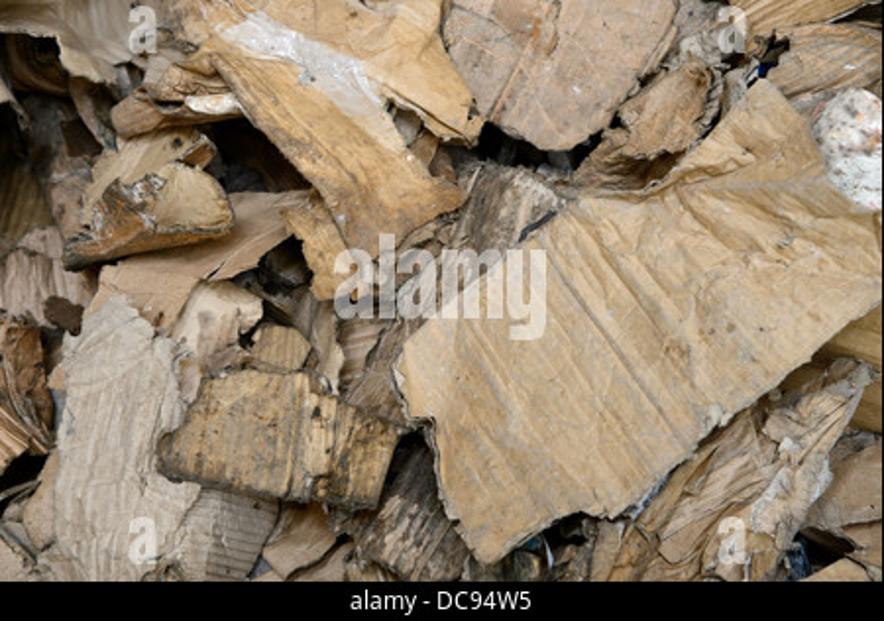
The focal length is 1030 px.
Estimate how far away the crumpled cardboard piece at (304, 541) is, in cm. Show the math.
Edge pixels: (262, 556), (329, 521)
Real size ≈ 5.2 cm
Size in the image = √((329 − 262)² + (556 − 521)²) = 76 px
Depth = focal length × real size ÷ size in the image = 1030 × 5.2 ÷ 76 = 70.5 cm
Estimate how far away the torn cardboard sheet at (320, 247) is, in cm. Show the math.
Edge pixels: (296, 204), (332, 299)
Real size ≈ 7.2 cm
Size in the image = √((332 − 296)² + (299 − 204)²) = 102 px
Depth = focal length × real size ÷ size in the image = 1030 × 7.2 ÷ 102 = 72.7 cm
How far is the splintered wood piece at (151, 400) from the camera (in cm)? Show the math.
Edge pixels: (119, 296), (119, 581)
Real size ≈ 19.2 cm
Size in the image = 581 − 296 = 285 px
Depth = focal length × real size ÷ size in the image = 1030 × 19.2 ÷ 285 = 69.4 cm
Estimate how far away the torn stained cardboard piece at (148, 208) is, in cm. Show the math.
Edge pixels: (64, 247), (233, 211)
Real size ≈ 11.9 cm
Size in the image = √((233 − 64)² + (247 − 211)²) = 173 px
Depth = focal length × real size ÷ size in the image = 1030 × 11.9 ÷ 173 = 70.8 cm
